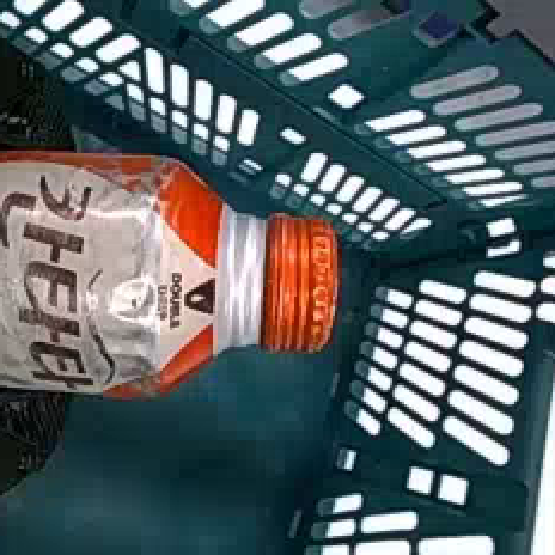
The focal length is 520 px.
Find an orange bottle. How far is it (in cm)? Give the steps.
Location: (44, 271)
Endpoints: (79, 391), (90, 157)
Span in pixels = √((90 - 79)² + (391 - 157)²) = 234 px
Actual span ≈ 6.3 cm
Distance from the camera = focal length × actual span / span in pixels = 520 × 6.3 / 234 = 14.0 cm
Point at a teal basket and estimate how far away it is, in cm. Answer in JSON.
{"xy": [340, 96], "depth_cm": 23.1}
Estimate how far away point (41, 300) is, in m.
0.127
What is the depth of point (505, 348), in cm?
25.7
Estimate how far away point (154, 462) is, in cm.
30.5
